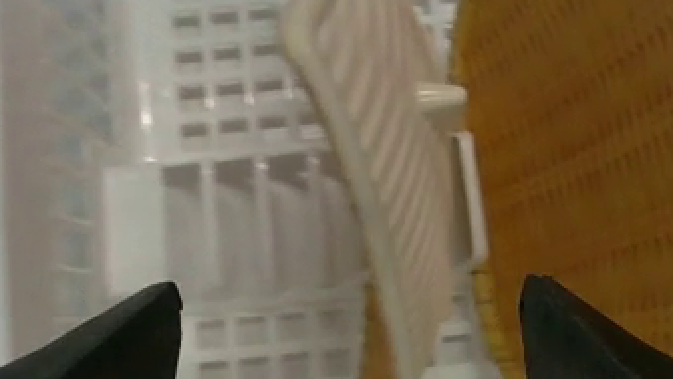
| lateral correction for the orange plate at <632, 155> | Right. |
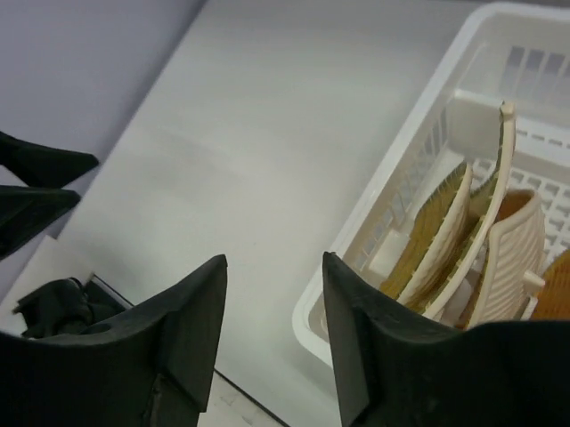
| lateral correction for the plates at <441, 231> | Right. |
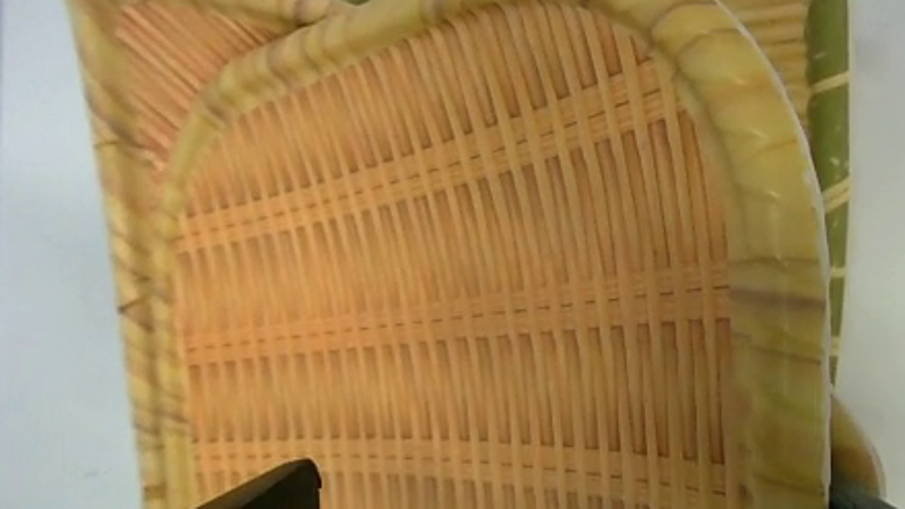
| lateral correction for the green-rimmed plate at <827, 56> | Right. |
